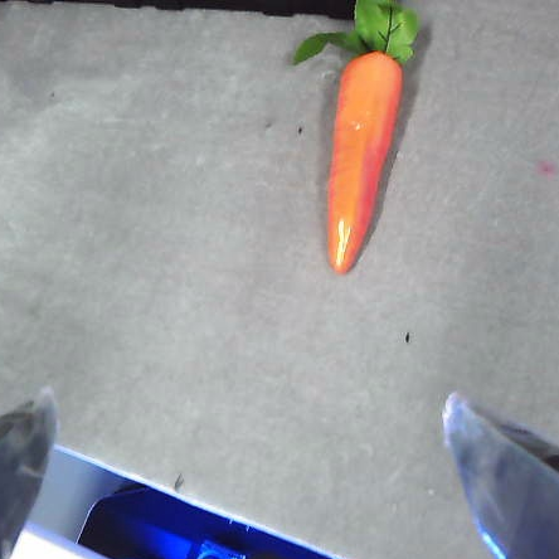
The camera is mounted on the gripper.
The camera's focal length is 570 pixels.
Q: Operator check: the carrot at (384, 34) left or right of TCP?
A: right
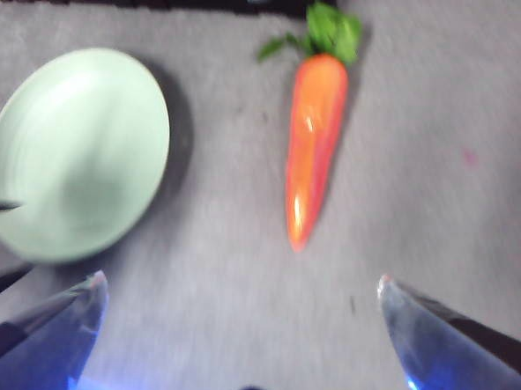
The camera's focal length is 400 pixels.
Q: Operator check: the green plate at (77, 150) left or right of TCP?
A: left
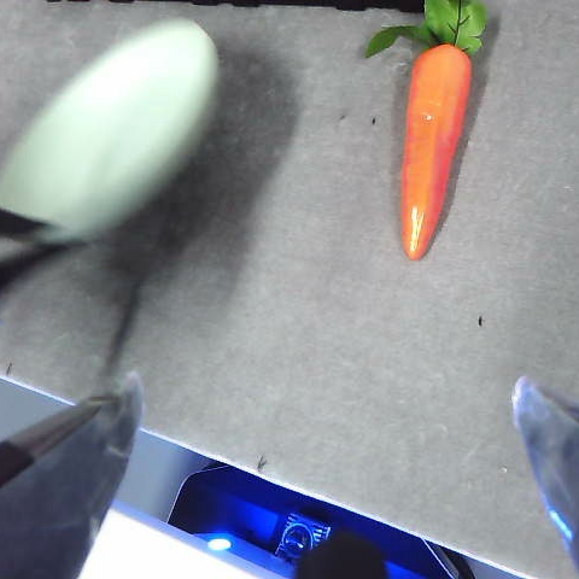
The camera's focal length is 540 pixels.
Q: Operator check: the carrot left or right of TCP?
A: right
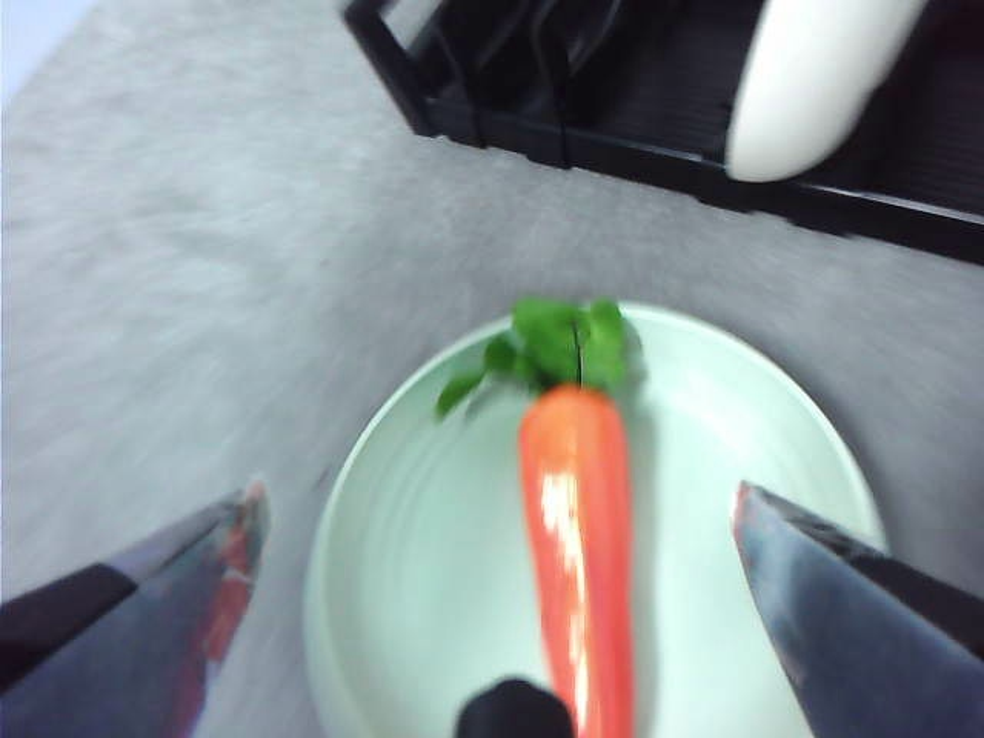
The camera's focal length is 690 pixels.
Q: Operator check: the white plate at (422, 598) left or right of TCP?
A: left
